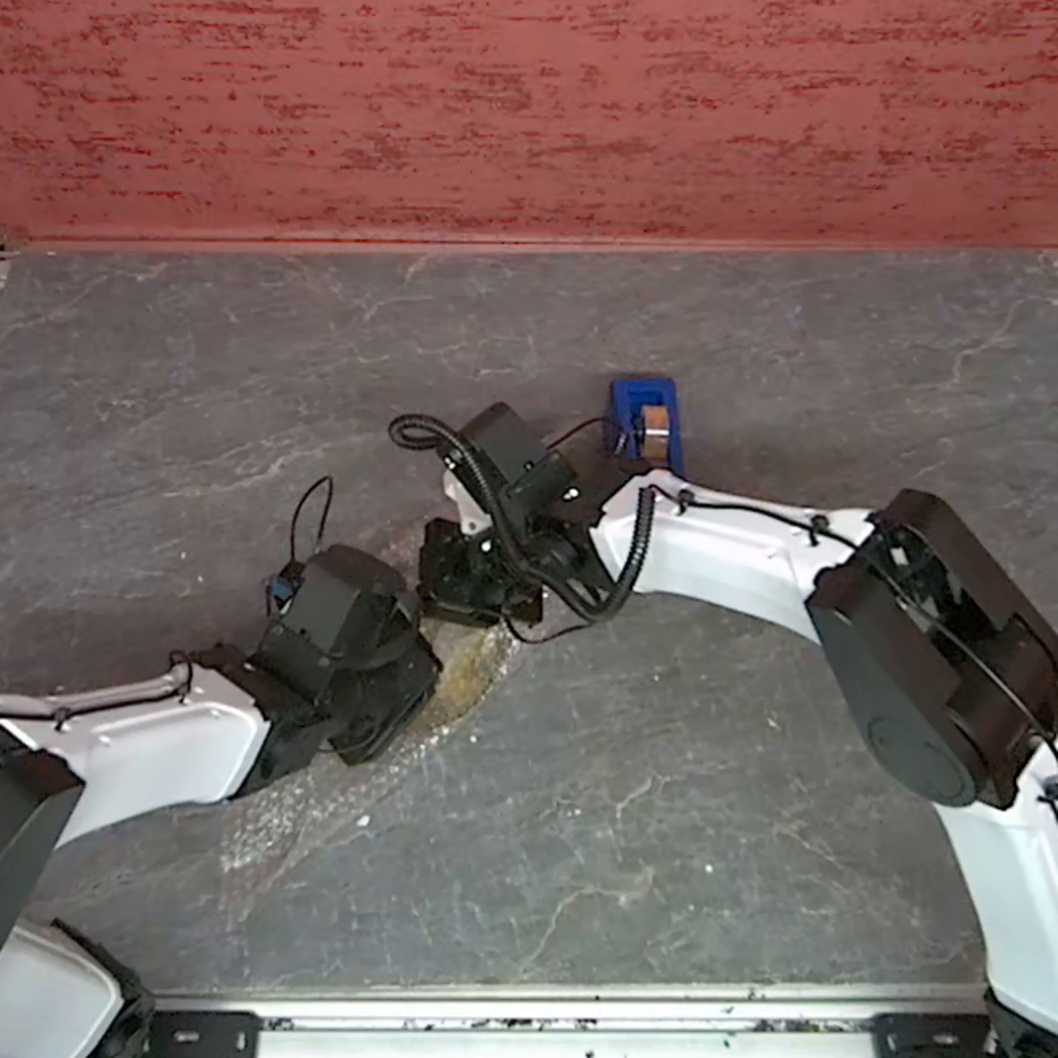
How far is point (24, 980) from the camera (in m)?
0.555
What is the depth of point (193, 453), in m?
1.069
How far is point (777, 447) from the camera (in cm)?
108.5
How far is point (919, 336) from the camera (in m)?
1.171
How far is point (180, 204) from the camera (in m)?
1.229
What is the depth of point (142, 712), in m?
0.571
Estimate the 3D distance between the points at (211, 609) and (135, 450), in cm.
18.8
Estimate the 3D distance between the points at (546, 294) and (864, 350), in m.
0.323
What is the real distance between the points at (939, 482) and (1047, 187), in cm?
37.2
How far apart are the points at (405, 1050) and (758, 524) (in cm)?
44.3
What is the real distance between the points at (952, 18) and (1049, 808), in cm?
71.8
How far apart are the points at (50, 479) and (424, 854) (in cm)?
47.8
